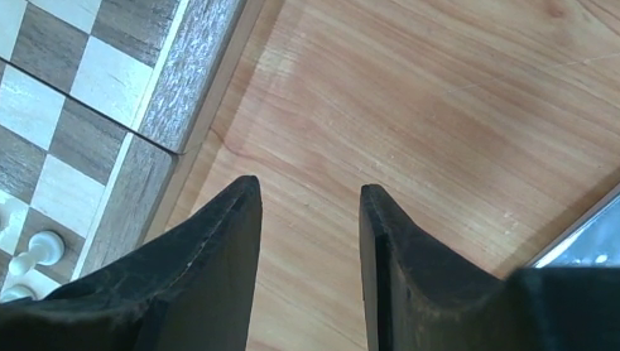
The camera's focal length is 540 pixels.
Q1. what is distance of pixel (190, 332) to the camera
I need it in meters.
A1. 0.079

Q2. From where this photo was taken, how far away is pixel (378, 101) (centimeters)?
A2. 22.9

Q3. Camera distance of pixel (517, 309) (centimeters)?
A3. 3.6

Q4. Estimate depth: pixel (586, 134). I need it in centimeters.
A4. 21.5

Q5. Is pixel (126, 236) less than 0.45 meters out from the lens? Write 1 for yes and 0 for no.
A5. 1

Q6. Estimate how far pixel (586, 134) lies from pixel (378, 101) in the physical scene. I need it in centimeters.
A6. 8.6

